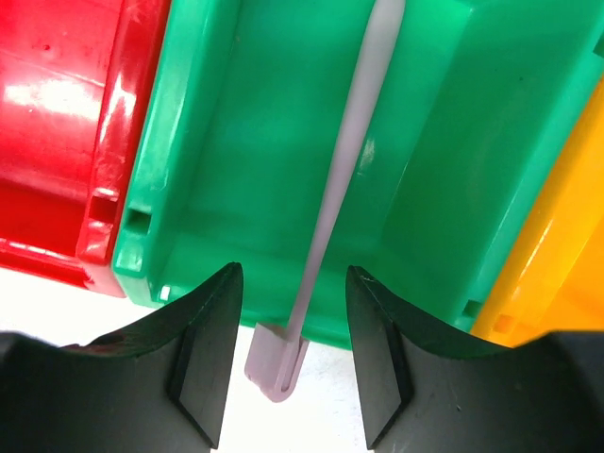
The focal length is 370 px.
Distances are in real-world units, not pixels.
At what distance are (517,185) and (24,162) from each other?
198 millimetres

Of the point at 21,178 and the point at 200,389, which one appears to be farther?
the point at 21,178

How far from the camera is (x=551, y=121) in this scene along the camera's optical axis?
11.0 cm

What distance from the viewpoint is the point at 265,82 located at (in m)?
0.166

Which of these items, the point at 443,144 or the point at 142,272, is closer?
the point at 142,272

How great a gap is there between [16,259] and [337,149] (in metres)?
0.133

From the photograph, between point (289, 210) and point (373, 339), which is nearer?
point (373, 339)

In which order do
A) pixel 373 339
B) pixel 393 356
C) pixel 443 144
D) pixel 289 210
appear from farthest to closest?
pixel 289 210 > pixel 443 144 > pixel 373 339 > pixel 393 356

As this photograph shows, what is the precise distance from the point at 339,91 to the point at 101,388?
156mm

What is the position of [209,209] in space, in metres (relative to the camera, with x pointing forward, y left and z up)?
(0.180, 0.044, 0.007)

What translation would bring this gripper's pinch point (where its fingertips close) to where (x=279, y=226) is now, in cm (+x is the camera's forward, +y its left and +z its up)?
(3.8, 0.7, 1.8)

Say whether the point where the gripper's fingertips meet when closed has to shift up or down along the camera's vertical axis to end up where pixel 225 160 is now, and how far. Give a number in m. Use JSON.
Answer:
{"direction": "up", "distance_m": 0.049}

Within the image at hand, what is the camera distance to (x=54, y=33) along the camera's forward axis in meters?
0.151

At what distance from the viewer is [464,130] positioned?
5.84 inches

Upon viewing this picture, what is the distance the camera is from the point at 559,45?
0.113 meters

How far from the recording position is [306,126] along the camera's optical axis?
17.5 cm

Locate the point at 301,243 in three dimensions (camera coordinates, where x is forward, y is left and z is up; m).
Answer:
(0.192, -0.001, -0.010)

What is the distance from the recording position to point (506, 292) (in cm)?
12.2

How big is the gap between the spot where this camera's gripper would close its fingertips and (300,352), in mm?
34

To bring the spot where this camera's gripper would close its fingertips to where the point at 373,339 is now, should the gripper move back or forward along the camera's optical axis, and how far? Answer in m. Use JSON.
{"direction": "back", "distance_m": 0.054}

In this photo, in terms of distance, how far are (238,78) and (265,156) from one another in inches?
1.42

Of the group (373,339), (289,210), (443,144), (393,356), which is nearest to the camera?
(393,356)

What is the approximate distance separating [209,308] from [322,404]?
168mm

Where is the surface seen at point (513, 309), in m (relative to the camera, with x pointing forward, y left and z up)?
(0.123, -0.071, -0.028)

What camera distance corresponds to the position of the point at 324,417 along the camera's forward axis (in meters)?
0.235

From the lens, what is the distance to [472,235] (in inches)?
5.03

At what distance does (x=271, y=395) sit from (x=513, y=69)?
153 millimetres
